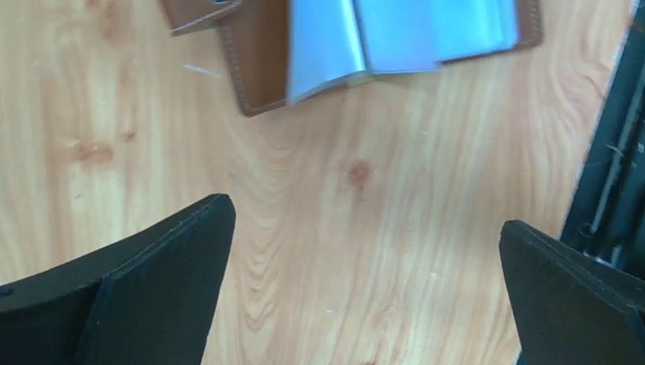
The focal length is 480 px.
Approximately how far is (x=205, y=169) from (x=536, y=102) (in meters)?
0.190

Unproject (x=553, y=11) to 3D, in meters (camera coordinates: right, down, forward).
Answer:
(0.110, -0.081, 0.216)

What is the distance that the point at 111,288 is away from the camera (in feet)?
0.287

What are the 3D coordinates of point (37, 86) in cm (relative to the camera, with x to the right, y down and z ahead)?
(-17.2, -5.8, 30.1)

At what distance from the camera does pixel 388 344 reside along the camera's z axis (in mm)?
304

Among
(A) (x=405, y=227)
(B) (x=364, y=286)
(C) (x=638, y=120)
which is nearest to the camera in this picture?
(C) (x=638, y=120)

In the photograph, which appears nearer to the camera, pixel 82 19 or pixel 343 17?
pixel 343 17

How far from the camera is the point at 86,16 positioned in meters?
0.277

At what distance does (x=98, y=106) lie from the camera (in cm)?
29.6

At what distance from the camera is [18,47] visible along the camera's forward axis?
29.5 centimetres

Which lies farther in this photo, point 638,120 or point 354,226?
point 354,226

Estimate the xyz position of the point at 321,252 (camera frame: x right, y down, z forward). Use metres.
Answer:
(0.000, 0.042, 0.293)

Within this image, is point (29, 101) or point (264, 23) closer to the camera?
point (264, 23)

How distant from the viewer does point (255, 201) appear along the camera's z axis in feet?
0.957

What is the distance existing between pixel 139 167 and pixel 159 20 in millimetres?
90

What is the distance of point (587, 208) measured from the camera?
0.247 m

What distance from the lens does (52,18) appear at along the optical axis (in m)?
0.282

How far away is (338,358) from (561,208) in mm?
169

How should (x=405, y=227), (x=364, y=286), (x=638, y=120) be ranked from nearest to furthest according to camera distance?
(x=638, y=120), (x=405, y=227), (x=364, y=286)

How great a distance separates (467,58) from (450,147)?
1.91 inches

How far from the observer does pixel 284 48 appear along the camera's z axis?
24.0cm

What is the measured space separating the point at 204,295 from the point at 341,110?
14.9 cm

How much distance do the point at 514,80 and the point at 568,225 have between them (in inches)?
3.41
